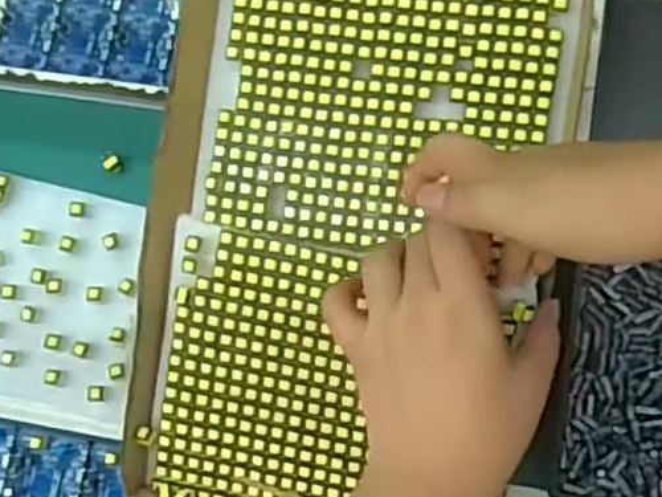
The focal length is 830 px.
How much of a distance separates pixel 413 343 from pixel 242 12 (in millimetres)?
216

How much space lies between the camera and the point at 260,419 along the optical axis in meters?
0.47

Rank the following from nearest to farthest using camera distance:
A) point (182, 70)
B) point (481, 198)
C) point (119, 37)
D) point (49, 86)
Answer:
point (481, 198) < point (182, 70) < point (49, 86) < point (119, 37)

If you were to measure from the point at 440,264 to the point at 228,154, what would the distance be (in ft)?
0.51

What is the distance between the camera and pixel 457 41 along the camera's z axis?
44.7cm

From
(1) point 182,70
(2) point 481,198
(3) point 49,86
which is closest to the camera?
(2) point 481,198

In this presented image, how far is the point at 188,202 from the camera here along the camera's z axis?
479 millimetres

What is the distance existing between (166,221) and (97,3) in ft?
0.90

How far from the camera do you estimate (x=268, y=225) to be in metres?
0.47

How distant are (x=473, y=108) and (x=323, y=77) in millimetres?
85

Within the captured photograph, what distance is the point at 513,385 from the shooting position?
36.7cm

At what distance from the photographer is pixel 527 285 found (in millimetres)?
419

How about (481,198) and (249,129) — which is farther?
(249,129)

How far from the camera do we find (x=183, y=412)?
1.571ft

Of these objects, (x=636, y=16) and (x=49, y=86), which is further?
(x=49, y=86)

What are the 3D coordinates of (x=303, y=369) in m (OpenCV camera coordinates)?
(-0.015, 0.067, 0.462)

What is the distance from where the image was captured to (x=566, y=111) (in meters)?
0.44

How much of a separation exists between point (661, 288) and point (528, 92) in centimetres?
13.0

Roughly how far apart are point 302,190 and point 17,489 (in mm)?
262

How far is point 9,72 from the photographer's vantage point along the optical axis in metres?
0.51

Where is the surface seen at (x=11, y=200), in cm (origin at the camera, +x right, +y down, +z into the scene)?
(-19.9, -3.0, 52.7)

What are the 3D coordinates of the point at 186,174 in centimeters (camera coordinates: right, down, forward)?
(-8.2, -4.2, 47.6)
